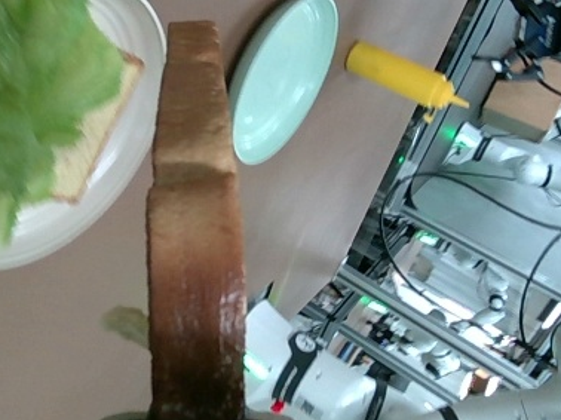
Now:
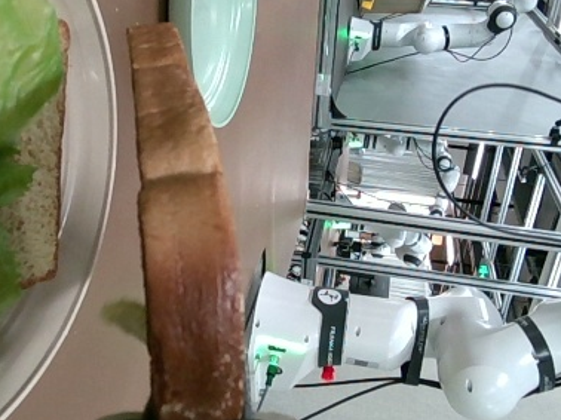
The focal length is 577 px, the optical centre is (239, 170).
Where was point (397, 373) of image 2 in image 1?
out of view
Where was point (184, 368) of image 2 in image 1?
moved
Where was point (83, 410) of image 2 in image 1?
[63, 303]
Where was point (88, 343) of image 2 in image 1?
[84, 261]
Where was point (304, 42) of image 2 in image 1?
[387, 127]
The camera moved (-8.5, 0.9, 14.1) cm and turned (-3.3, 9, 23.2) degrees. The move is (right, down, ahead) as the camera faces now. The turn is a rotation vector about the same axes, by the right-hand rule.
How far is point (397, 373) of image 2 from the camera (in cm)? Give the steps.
Match in image 1: out of view, so can't triangulate
Depth by eye ≈ 98.9 cm
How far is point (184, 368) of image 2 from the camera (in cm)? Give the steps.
Match in image 1: it moved, so can't triangulate
Depth by eye ≈ 11.7 cm
